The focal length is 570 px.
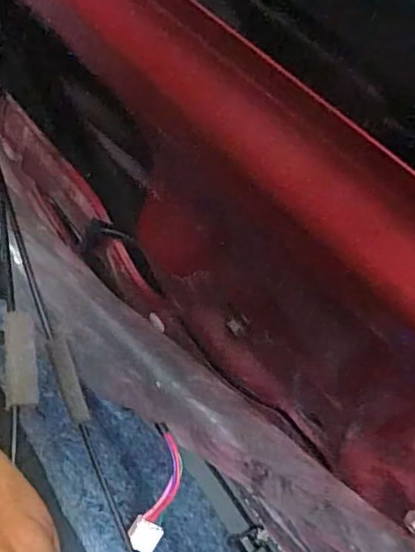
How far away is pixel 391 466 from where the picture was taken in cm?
23.4

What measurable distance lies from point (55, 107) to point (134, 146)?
92mm

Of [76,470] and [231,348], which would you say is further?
[76,470]

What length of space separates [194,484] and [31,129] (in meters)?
0.499

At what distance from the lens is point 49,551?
0.200 meters

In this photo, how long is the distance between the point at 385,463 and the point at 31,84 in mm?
513

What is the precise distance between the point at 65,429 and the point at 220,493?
0.331 meters

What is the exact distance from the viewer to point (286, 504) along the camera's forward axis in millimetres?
320

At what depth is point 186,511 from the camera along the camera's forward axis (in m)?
0.670

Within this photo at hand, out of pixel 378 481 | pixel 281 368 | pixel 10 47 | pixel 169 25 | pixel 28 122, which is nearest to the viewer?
pixel 169 25

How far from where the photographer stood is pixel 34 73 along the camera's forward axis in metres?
0.577

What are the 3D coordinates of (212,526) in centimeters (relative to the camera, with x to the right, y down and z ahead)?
(0.6, 31.3, 68.8)

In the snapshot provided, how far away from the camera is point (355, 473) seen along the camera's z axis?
0.262m

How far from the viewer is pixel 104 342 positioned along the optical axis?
30.7cm

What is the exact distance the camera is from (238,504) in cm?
73.0

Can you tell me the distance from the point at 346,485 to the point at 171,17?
0.216 metres

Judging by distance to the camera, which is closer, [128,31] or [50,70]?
[128,31]

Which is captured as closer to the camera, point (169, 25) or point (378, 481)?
point (169, 25)

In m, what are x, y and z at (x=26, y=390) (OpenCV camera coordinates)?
(-0.085, 0.054, 0.257)

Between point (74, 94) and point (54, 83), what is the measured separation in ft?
0.074

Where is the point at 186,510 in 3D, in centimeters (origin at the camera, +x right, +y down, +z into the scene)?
(-2.5, 28.5, 67.0)

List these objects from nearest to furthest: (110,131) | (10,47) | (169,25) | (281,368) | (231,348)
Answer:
1. (169,25)
2. (281,368)
3. (231,348)
4. (10,47)
5. (110,131)

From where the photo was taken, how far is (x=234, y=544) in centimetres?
69.6
